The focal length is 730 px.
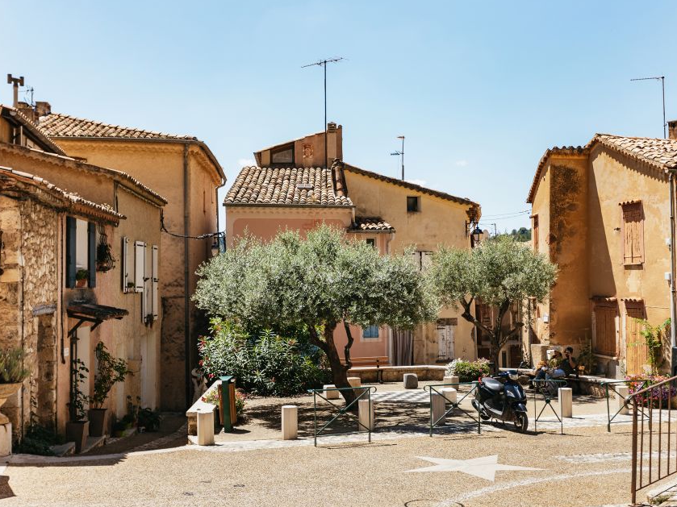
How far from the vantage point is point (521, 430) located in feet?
46.2

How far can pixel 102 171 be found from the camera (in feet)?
54.9

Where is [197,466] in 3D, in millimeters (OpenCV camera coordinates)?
(-2097, 3165, 10849)

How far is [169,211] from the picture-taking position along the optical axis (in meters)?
23.8

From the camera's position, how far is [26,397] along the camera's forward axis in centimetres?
1190

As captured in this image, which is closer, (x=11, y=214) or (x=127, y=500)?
(x=127, y=500)

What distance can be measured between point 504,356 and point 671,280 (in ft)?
50.7

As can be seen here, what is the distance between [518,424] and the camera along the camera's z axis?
14.1 m

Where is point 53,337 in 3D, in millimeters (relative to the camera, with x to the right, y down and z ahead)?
(-5017, 1479, 12913)

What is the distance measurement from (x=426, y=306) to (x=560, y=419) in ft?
12.5

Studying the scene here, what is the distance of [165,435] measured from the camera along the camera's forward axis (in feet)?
58.7

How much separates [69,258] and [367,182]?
15.1 metres

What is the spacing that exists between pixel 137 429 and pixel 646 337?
1394cm

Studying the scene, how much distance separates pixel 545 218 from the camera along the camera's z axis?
25.0 m

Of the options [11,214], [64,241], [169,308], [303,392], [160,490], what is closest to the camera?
[160,490]

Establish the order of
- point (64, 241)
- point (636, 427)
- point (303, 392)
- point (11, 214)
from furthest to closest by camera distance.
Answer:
point (303, 392) > point (64, 241) > point (11, 214) > point (636, 427)

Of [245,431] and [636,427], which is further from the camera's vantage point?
[245,431]

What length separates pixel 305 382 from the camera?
19226 mm

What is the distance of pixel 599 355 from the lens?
76.8 ft

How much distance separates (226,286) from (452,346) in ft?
42.2

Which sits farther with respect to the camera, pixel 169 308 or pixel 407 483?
pixel 169 308

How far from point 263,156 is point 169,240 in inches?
273

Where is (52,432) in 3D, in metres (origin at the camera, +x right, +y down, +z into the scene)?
(-4.96, 3.11, 12.74)
